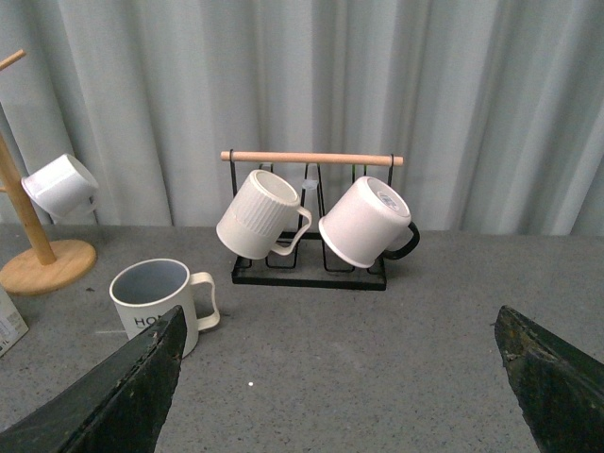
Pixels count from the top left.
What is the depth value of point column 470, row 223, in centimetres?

72.8 centimetres

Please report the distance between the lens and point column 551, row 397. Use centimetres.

7.9 centimetres

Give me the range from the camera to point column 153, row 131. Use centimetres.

63.2 centimetres

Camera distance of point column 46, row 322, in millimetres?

486 millimetres

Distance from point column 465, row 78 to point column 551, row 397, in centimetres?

59.0 centimetres

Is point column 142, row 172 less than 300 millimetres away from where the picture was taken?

No

